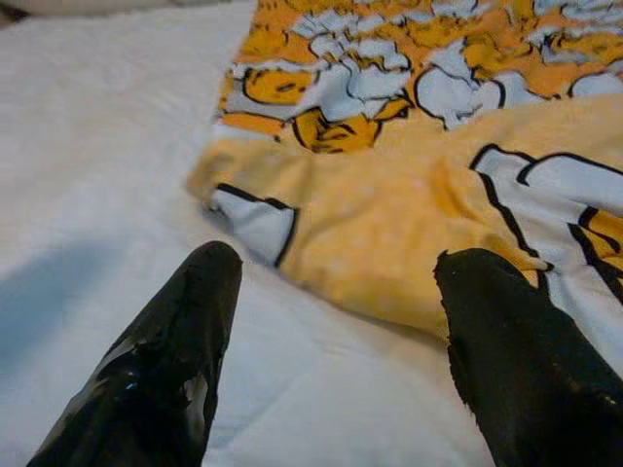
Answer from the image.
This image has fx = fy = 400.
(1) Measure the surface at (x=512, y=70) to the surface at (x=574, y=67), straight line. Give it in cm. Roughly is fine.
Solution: 8 cm
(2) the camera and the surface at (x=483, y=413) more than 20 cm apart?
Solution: No
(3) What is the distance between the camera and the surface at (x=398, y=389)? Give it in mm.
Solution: 229 mm
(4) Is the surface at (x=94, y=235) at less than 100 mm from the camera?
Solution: No
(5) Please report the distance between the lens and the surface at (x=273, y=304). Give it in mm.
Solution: 270 mm
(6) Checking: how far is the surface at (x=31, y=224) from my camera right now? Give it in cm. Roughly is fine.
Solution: 36 cm
